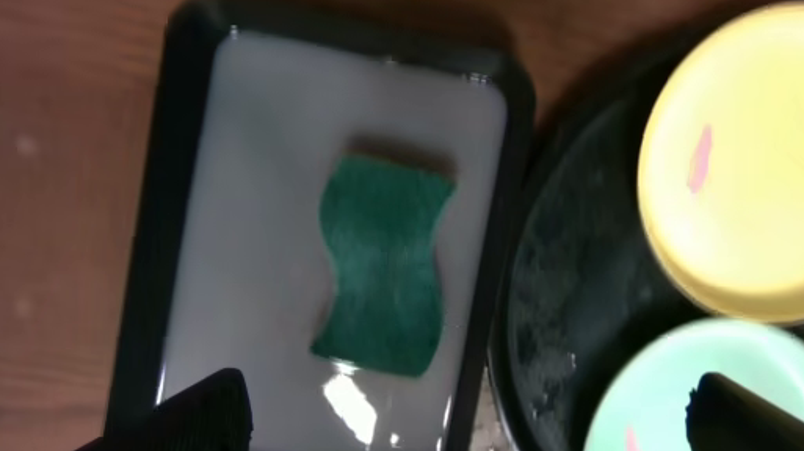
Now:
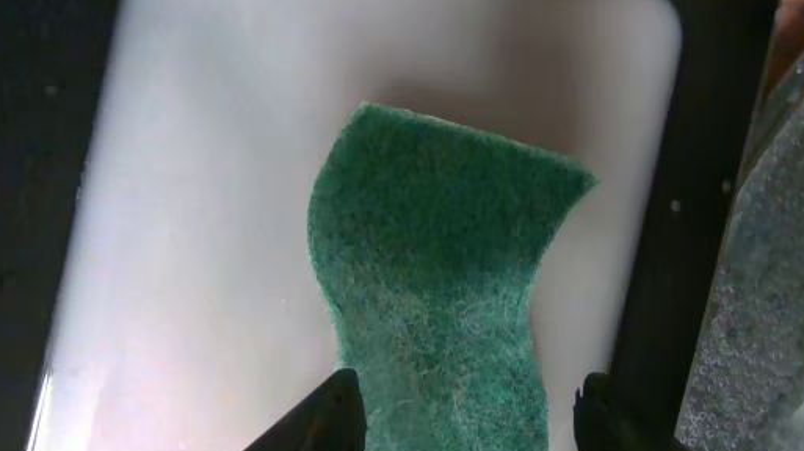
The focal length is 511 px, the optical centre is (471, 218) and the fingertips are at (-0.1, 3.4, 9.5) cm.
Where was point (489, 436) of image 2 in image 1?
[413, 314]
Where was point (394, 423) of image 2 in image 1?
[365, 309]
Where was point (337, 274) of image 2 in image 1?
[334, 237]
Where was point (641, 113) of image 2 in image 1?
[487, 152]
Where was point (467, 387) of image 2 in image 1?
[401, 290]
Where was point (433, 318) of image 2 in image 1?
[382, 258]
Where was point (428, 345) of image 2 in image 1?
[380, 270]
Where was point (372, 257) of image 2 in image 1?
[352, 229]
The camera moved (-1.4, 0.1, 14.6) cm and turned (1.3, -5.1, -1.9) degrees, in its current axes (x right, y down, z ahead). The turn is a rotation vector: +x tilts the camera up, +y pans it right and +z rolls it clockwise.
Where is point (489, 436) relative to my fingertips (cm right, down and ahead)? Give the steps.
Match in image 1: (413, 314)
Lens distortion: small
With the camera's turn undone = (413, 314) rotated by (-1.3, 5.1, 1.9) degrees = (455, 324)
Parallax in y = 324 − 436 = -112 px
Pixels from centre = 324 − 218 = 106 px
Depth = (focal length × move down − pixels from centre × move ahead) / parallax = (511 × 0.1 − 106 × 14.6) / (-112) = (51.1 − 1547.6) / (-112) = -1496.5 / (-112) = 13.4 cm
Right of the camera = (x − centre x) × depth / focal length = (489 − 471) × 13.4 / 511 = 0.5 cm
Down from the camera = (y − centre y) × depth / focal length = (436 − 218) × 13.4 / 511 = 5.7 cm
Offset = (right, down, depth) − fingertips = (0.5, 5.7, 13.4) − (-0.1, 3.4, 9.5) = (0.6, 2.3, 3.9) cm
Is that point where the fingertips would close? no
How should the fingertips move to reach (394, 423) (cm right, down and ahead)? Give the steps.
Match in image 1: (365, 309)
Lens distortion: small
With the camera's turn undone = (365, 309) rotated by (-1.3, 5.1, 1.9) degrees = (408, 317)
Parallax in y = 317 − 423 = -106 px
Pixels from centre = 317 − 218 = 99 px
Depth = (focal length × move down − pixels from centre × move ahead) / parallax = (511 × 0.1 − 99 × 14.6) / (-106) = (51.1 − 1445.4) / (-106) = -1394.3 / (-106) = 13.2 cm
Right of the camera = (x − centre x) × depth / focal length = (394 − 471) × 13.2 / 511 = -2.0 cm
Down from the camera = (y − centre y) × depth / focal length = (423 − 218) × 13.2 / 511 = 5.3 cm
Offset = (right, down, depth) − fingertips = (-2.0, 5.3, 13.2) − (-0.1, 3.4, 9.5) = (-1.9, 1.9, 3.7) cm
Is that point where the fingertips would close? no
